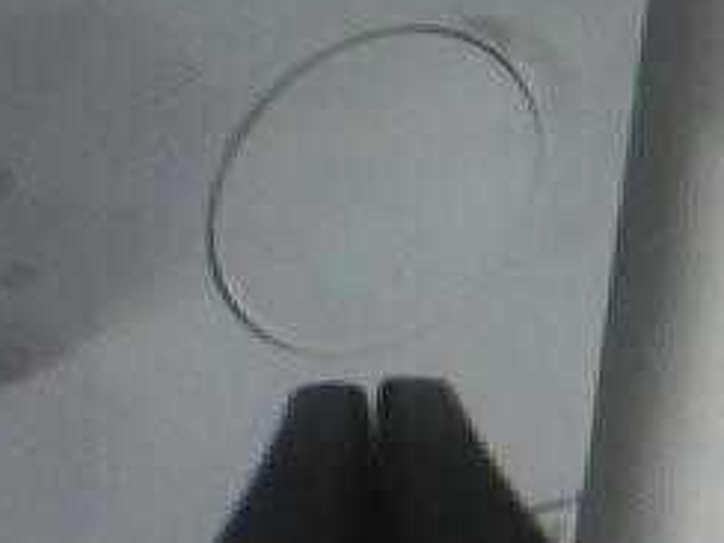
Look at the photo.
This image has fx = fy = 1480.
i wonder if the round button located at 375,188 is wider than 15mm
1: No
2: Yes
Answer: 2
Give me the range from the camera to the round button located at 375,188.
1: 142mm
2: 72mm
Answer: 1
